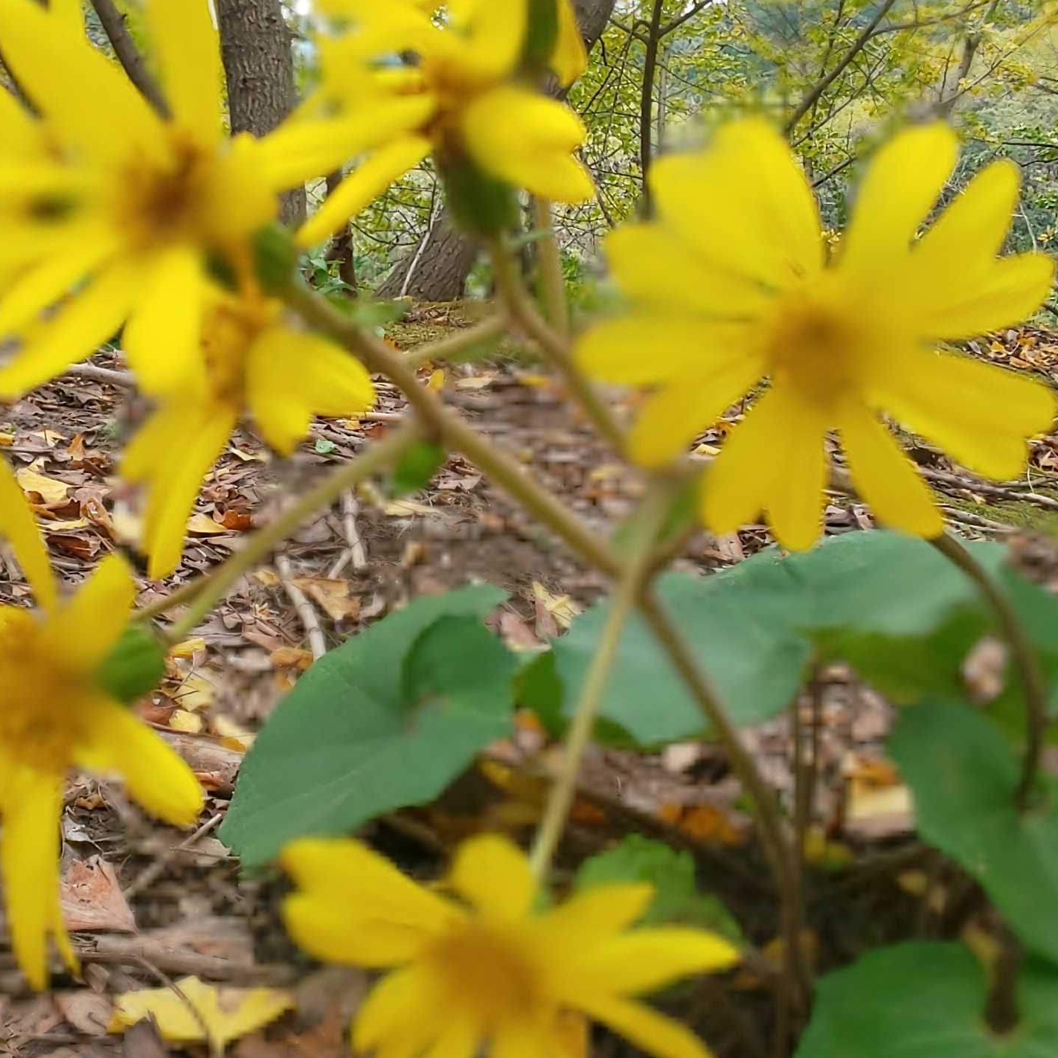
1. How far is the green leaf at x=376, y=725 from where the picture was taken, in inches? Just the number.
12.0
